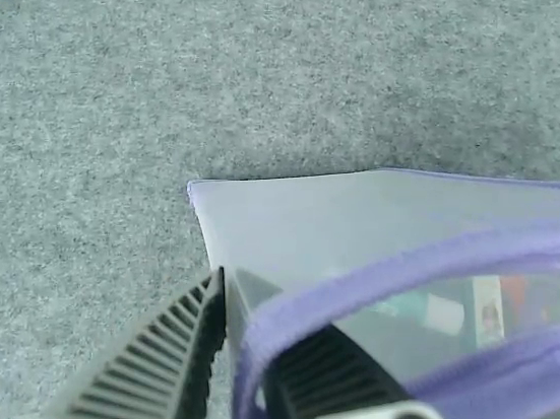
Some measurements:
The spot at (178, 275) lies at roughly 11.4 inches from the camera.
The camera depth at the spot at (453, 126) is 12.2 inches.
Relative to the camera, the spot at (226, 168) sits at a depth of 11.9 inches.
The camera is separated from the spot at (486, 112) by 12.2 inches.
The spot at (341, 47) has a depth from the camera of 12.7 inches.
